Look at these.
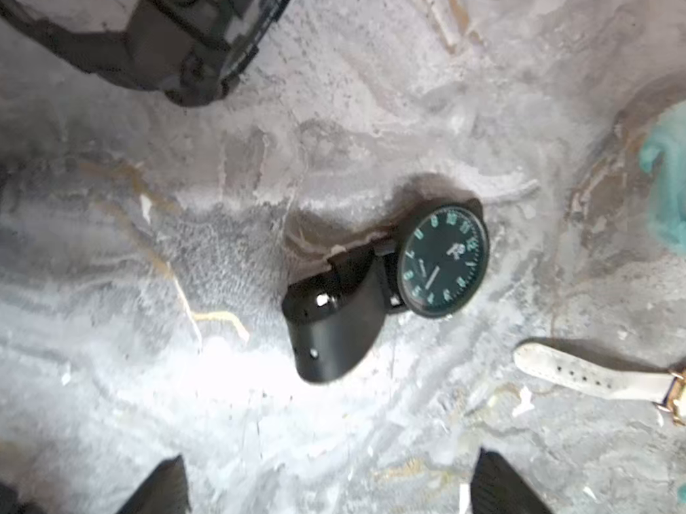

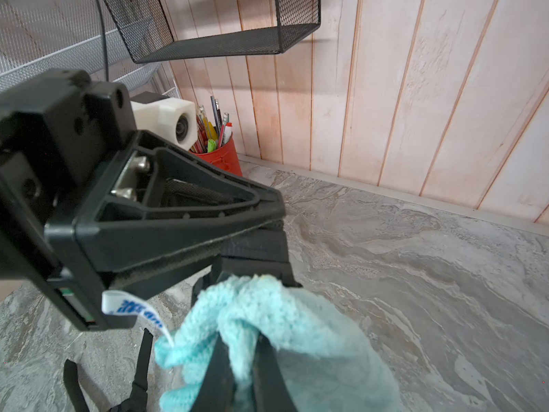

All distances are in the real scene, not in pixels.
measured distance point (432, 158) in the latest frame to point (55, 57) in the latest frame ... 27.6 inches
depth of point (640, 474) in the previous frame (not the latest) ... 10.2 inches
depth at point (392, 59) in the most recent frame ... 14.3 inches
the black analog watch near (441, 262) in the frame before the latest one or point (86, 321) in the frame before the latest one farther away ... the black analog watch near (441, 262) in the frame before the latest one
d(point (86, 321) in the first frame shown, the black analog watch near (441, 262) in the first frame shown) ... 4.5 inches
